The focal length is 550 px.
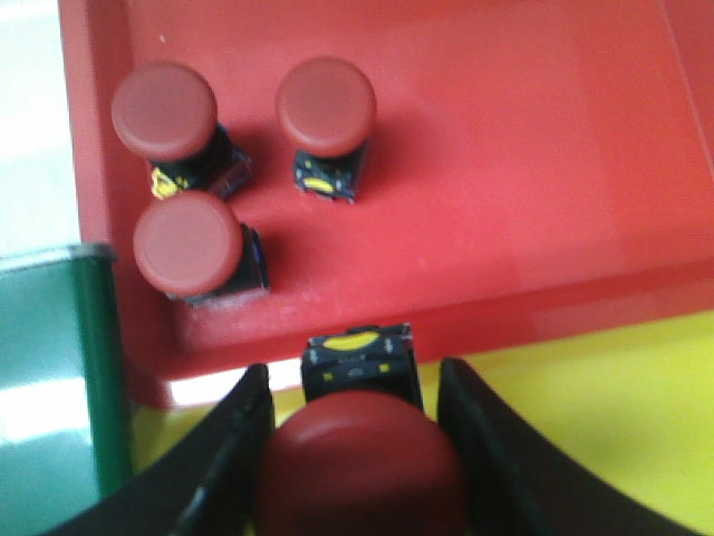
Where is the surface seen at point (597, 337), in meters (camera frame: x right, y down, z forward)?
(0.118, 0.040, 0.267)

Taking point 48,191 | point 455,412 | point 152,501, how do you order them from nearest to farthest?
point 152,501
point 455,412
point 48,191

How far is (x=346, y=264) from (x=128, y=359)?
107mm

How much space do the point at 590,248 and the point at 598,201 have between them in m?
0.025

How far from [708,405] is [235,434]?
0.266 m

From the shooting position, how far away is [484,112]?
0.290 metres

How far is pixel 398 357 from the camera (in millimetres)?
106

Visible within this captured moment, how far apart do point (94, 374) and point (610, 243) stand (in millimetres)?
240

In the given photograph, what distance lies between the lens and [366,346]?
108mm

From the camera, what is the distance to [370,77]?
0.292 m

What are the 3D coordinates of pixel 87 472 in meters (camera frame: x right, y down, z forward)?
(-0.091, 0.075, 0.191)

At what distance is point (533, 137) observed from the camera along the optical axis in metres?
0.288

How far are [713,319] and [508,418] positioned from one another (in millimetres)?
234

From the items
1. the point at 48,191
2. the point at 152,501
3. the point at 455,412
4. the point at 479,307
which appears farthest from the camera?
the point at 48,191

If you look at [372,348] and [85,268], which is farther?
[85,268]

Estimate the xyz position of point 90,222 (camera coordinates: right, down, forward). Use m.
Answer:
(-0.117, -0.014, 0.246)

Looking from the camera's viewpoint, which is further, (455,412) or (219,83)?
(219,83)

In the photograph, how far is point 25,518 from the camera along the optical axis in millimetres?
187

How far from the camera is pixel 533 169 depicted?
0.285m

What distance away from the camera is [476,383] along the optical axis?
0.101 metres

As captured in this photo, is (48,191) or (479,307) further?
(48,191)

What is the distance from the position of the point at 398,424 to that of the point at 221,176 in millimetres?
190

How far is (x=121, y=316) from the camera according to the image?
0.759ft
